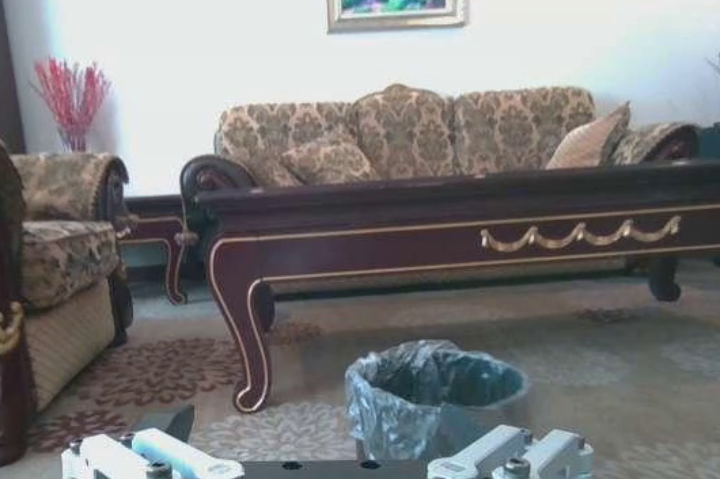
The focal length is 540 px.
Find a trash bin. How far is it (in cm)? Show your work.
Pixel: (412, 407)
Edges: (347, 400), (526, 400)
Span in the image = 526 - 347 = 179 px
Real span ≈ 20.6 cm
Distance = focal length * real span / span in the image = 540 * 20.6 / 179 = 62.1 cm
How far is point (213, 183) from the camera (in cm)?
224.8
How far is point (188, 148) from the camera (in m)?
3.116
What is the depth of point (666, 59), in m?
3.100
